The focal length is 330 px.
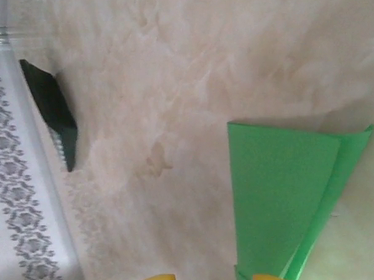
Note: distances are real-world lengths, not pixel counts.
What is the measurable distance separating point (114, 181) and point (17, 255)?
1.519 ft

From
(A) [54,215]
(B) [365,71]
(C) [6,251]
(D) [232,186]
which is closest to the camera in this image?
(B) [365,71]

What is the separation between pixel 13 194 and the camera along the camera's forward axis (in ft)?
2.448

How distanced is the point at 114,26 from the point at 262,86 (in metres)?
0.181

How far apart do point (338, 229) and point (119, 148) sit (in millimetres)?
257

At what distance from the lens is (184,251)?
283 mm

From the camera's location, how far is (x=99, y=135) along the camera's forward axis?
0.404 m

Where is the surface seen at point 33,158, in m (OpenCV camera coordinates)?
(-0.353, 0.044, 0.787)

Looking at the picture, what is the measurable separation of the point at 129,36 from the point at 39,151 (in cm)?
60.2

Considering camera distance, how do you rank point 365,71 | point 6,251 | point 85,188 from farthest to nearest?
point 6,251, point 85,188, point 365,71

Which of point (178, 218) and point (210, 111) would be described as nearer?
point (210, 111)

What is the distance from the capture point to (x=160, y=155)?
28.1cm

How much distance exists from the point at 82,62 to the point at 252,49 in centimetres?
27.8

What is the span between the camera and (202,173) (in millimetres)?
232

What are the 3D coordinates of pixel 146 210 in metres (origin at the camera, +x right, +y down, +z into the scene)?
(-0.041, 0.071, 0.334)

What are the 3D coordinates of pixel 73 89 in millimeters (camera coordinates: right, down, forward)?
(-147, -65, 451)

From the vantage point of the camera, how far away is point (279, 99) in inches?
6.34

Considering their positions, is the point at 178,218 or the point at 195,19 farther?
the point at 178,218

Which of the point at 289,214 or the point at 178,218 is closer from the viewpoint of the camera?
the point at 289,214

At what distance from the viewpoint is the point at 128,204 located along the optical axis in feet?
1.224

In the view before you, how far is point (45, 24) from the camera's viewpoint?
49.7 cm

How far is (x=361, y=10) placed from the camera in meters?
0.120

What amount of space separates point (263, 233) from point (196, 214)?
0.075 meters
